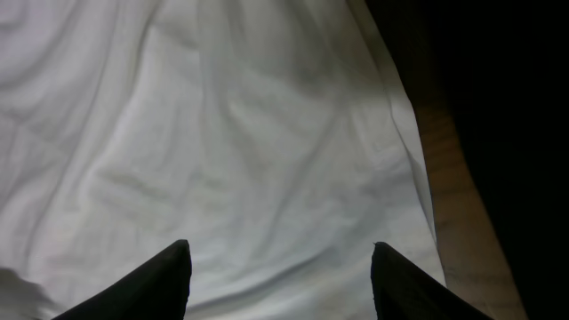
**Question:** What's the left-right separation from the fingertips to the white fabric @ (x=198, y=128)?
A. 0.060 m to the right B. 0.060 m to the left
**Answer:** B. 0.060 m to the left

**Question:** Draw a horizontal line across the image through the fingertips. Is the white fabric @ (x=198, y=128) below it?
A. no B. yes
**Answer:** A. no

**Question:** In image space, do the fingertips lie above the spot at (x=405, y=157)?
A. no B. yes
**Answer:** A. no

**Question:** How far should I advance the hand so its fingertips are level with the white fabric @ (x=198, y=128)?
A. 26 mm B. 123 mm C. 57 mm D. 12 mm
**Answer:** B. 123 mm

